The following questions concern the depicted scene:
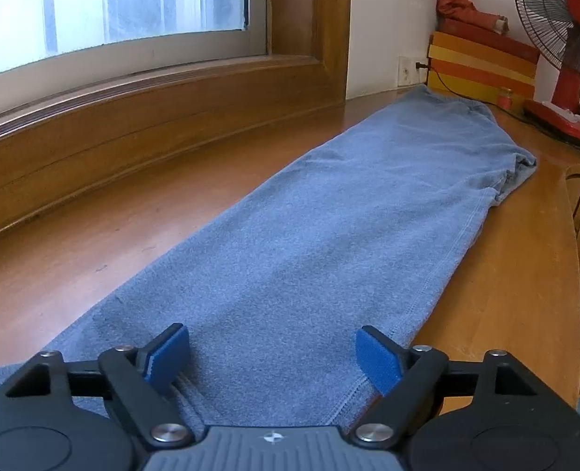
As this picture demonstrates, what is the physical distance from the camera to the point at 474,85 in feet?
3.003

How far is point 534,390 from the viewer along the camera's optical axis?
6.1 centimetres

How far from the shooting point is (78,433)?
0.152ft

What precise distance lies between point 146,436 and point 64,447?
16 mm

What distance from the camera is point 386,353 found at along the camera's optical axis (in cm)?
10.0

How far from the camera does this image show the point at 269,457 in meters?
0.048

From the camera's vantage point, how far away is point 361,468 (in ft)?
0.148

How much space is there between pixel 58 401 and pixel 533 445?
3.72 inches

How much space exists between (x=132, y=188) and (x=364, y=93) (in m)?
0.593

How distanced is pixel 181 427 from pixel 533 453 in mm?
65

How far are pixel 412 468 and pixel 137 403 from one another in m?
0.054

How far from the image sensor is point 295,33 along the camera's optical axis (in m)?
0.600

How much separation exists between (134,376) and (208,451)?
0.111 feet

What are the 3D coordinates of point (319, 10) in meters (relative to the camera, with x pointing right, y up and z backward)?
(0.062, 0.432, -0.564)

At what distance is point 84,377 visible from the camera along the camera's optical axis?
0.073 m

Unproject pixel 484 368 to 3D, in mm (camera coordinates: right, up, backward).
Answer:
(51, -33, -75)

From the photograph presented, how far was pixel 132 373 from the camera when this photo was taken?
0.242ft

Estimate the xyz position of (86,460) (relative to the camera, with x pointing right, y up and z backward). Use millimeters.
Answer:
(-33, -36, -40)
